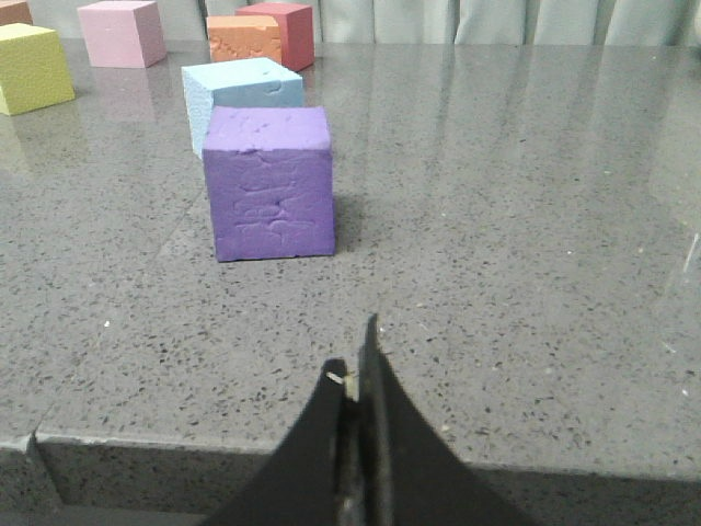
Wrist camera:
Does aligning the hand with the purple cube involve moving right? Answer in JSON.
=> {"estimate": false}
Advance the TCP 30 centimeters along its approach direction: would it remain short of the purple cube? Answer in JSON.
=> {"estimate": false}
